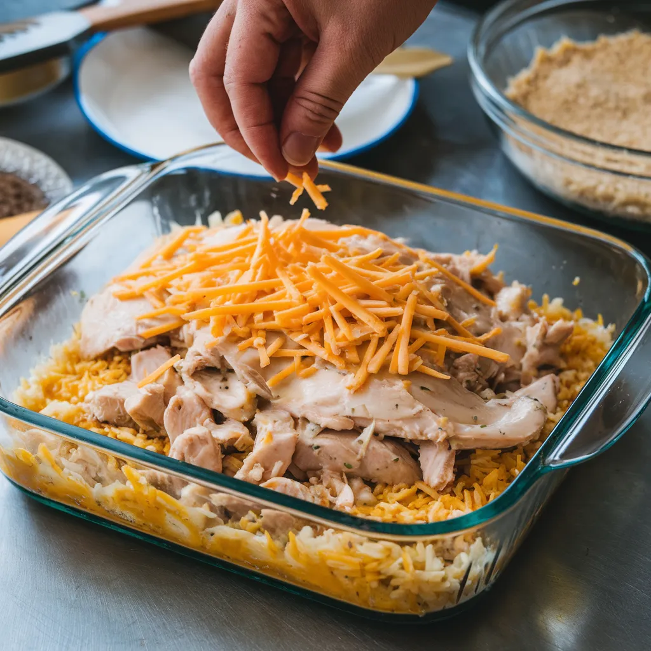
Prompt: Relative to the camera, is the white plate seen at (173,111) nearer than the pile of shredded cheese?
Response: no

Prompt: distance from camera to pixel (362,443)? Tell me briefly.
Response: About 47.5 centimeters.

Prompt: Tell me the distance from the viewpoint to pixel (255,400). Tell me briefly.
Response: Approximately 49.0 centimeters.

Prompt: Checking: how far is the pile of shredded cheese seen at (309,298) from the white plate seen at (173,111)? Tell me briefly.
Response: Estimated: 30.5 centimeters.

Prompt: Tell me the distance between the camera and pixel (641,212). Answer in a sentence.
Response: I'd say 63.6 centimeters.

